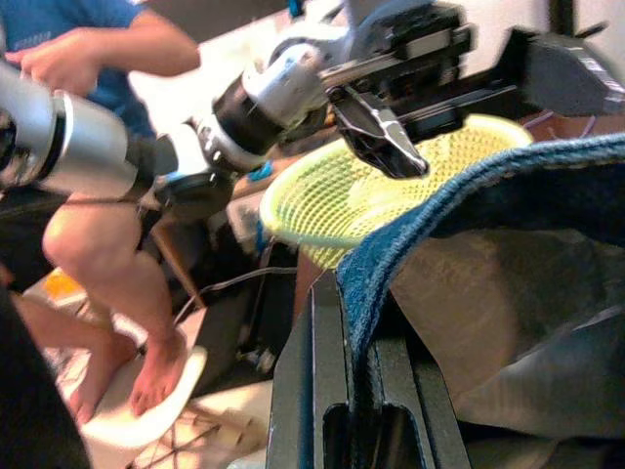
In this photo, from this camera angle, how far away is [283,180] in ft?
1.927

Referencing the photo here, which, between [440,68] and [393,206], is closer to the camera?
[440,68]

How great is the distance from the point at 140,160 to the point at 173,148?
29 millimetres

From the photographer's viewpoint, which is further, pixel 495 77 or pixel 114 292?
pixel 114 292

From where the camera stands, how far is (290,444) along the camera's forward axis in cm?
5.9

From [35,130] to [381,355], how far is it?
10.67 inches

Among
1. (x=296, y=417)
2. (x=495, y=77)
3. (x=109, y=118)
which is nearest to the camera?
(x=296, y=417)

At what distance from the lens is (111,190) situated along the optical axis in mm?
307

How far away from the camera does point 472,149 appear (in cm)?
51.2

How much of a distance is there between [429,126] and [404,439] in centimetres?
16.2

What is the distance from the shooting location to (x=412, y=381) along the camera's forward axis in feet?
0.215

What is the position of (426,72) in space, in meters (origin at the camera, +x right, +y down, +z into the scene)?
(0.056, -0.074, 0.189)

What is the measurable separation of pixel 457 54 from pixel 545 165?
14.4cm

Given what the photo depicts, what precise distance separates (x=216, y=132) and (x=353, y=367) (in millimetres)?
280

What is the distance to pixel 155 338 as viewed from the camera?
2.968ft

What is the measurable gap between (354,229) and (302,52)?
1.237 ft

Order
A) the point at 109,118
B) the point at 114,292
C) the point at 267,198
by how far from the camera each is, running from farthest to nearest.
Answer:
the point at 114,292, the point at 267,198, the point at 109,118

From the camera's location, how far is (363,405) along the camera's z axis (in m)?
0.067

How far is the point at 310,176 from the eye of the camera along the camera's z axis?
61.6 cm

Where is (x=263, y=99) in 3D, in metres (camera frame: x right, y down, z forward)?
(-0.034, -0.093, 0.290)

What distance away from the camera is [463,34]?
181 mm

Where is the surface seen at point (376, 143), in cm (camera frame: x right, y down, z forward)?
(2.9, -3.6, 17.0)

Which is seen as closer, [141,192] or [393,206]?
[141,192]
